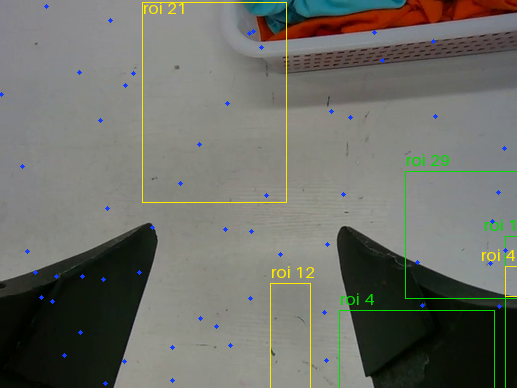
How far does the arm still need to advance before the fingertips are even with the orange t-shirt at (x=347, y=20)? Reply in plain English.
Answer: I'd say 21.7 cm.
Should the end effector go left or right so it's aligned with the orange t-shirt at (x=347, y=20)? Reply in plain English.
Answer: I'd say right.
